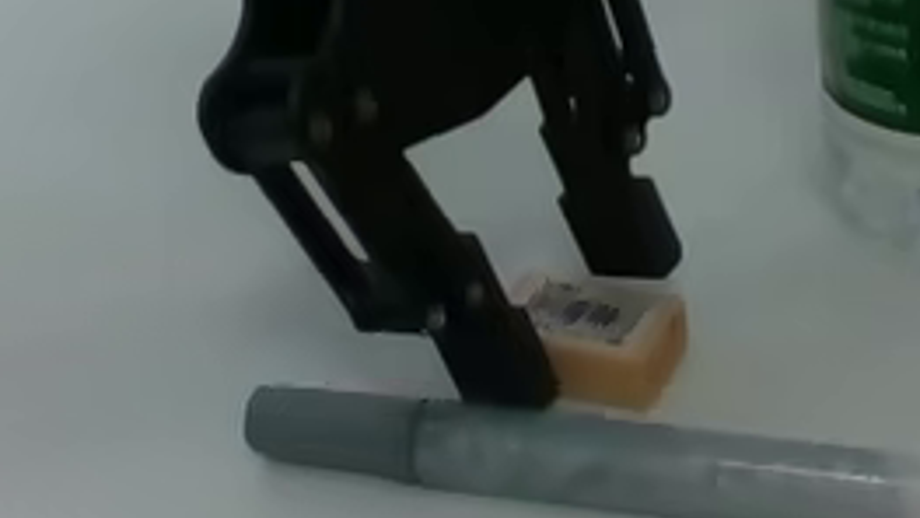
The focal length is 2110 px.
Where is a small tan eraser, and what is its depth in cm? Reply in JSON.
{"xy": [613, 334], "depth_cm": 38.1}
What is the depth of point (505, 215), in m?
0.451
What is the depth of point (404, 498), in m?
0.369
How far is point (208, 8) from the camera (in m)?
0.572
